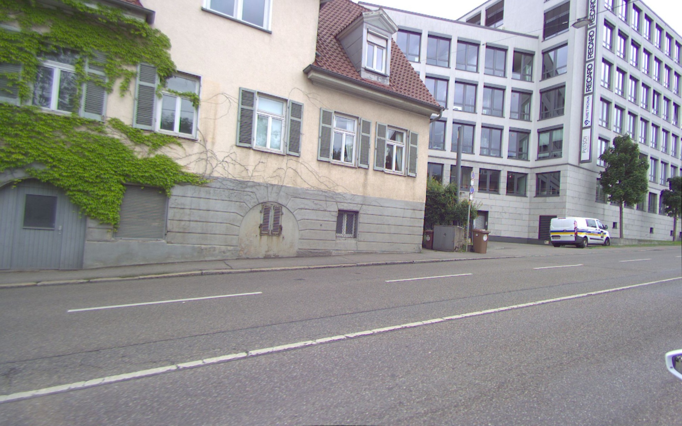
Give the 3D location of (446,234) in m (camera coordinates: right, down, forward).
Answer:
(4.78, 0.82, 16.24)

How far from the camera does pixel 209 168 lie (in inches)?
414

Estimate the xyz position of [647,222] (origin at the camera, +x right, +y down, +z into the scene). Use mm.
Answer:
(31991, 736, 36817)

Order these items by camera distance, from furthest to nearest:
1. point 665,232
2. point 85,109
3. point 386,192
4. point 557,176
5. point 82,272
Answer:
point 665,232
point 557,176
point 386,192
point 85,109
point 82,272

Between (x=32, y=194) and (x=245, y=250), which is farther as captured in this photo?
(x=245, y=250)

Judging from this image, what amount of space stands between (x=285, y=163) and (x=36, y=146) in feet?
21.1

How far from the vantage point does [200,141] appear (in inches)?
410

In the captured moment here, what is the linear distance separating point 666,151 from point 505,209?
24459 mm

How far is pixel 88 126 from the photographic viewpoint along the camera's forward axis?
9049 millimetres

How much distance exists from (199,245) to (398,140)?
28.0 ft

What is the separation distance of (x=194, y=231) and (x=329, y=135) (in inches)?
219

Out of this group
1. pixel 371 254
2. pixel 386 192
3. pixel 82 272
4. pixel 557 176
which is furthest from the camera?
pixel 557 176

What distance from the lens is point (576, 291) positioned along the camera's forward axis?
23.1 feet

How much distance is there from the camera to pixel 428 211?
60.0ft

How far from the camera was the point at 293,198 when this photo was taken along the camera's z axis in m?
12.0

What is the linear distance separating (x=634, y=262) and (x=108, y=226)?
17.3m

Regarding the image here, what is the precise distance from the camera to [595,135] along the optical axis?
1231 inches

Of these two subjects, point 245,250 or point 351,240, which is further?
point 351,240

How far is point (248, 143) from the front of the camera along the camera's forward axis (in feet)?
36.2

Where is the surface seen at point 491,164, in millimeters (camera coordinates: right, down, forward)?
(12885, -4266, 30459)

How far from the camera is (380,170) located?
13.8 metres

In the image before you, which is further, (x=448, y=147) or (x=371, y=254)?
(x=448, y=147)

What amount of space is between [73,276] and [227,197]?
14.1ft
